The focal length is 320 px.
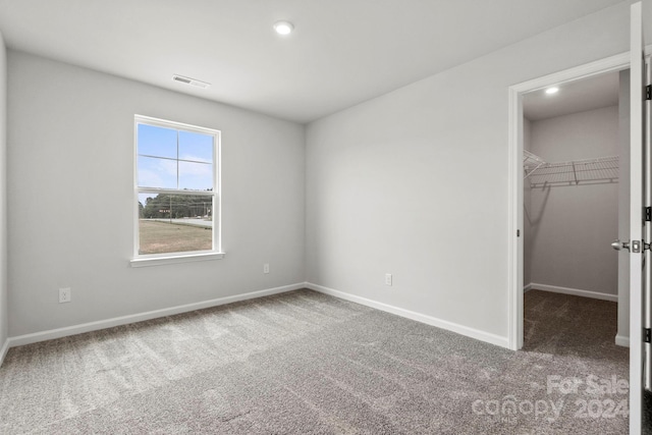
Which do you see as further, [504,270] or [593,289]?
[593,289]

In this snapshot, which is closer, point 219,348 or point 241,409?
point 241,409

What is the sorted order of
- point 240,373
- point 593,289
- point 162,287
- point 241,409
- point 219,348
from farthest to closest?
point 593,289, point 162,287, point 219,348, point 240,373, point 241,409

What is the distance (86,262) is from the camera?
9.75 feet

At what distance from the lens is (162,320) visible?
10.9ft

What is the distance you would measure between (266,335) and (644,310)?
260 cm

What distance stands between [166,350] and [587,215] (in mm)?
5157

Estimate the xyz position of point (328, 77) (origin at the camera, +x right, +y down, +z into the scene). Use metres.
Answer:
(0.03, -1.39, 3.21)

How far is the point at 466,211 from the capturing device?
2895mm

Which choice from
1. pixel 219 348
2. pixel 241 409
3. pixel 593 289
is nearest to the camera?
pixel 241 409

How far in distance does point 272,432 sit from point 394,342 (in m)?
1.40

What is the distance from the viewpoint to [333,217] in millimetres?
4309

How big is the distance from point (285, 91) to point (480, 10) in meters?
2.02

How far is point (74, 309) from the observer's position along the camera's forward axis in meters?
2.92

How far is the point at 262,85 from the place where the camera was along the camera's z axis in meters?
3.37

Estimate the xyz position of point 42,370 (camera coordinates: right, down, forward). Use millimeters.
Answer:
(-1990, 1072, 2250)

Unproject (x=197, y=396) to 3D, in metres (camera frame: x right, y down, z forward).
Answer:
(-0.78, 1.08, 1.94)

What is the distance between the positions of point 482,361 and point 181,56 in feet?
11.3

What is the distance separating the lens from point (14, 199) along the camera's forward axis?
2645 mm

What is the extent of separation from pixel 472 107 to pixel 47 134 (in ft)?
12.2

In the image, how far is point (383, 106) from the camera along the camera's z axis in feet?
11.9

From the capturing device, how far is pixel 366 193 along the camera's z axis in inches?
151

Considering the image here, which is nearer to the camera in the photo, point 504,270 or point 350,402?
point 350,402
